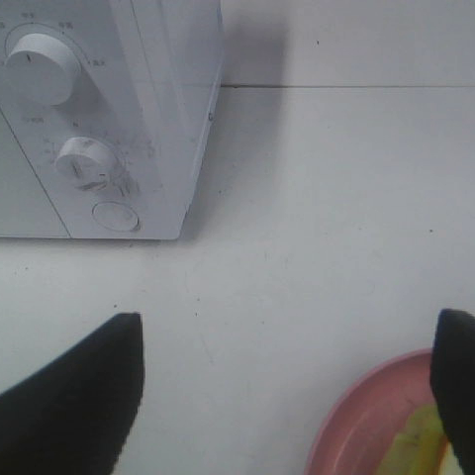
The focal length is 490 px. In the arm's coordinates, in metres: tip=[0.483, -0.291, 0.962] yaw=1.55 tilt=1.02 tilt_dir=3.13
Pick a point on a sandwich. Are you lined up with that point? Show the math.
Sandwich: pixel (418, 435)
Going straight down, the gripper lands: below the image
Offset right in the image ≈ 0.078 m
Offset up in the image ≈ 0.030 m
Image right, in the arm's axes = (cos(yaw), sin(yaw)) = (cos(1.55), sin(1.55)) = (0.021, 1.000)
Image up, in the arm's axes = (-sin(yaw), cos(yaw)) = (-1.000, 0.021)
Move = offset right × image right + offset up × image up = 0.078 × (0.021, 1.000) + 0.030 × (-1.000, 0.021) = (-0.028, 0.079) m
New position = tip + move = (0.483, -0.291) + (-0.028, 0.079) = (0.455, -0.212) m
Distance to move = √((-0.028)² + 0.079²) = 0.084 m
Lined up (within 0.02 m)? 0.084 ≥ 0.02, so no
